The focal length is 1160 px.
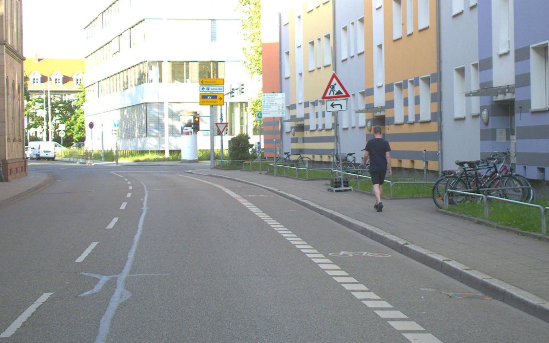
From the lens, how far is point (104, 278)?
13.6 metres

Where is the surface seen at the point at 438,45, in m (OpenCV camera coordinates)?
(4.84, -3.69, 34.26)

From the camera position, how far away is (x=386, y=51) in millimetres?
41619

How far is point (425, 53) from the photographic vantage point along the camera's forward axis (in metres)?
35.9

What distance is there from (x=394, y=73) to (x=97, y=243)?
2355 cm

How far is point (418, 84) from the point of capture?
36.7 meters

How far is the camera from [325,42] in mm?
53057

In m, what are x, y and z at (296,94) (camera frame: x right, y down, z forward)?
(1.12, -3.96, 60.19)

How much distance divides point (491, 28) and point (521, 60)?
2.60 m

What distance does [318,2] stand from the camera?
179 ft

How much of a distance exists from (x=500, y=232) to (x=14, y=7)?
3554cm

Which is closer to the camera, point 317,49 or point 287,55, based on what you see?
point 317,49

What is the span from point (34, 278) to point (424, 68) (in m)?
23.7

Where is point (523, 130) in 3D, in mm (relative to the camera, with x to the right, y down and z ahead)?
(5883, -962, 27527)

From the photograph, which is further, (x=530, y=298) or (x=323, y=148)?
(x=323, y=148)

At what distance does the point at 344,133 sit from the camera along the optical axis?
162 feet

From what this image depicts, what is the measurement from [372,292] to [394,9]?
94.1ft

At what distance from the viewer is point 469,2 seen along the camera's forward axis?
3122cm

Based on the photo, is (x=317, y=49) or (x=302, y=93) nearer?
(x=317, y=49)

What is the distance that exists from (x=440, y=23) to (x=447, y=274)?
21766mm

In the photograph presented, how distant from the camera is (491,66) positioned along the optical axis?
28458 mm

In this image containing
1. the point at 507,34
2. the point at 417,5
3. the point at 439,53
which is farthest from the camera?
the point at 417,5

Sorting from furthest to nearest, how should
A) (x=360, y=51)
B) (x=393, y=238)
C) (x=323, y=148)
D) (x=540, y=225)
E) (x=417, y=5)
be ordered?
(x=323, y=148)
(x=360, y=51)
(x=417, y=5)
(x=393, y=238)
(x=540, y=225)
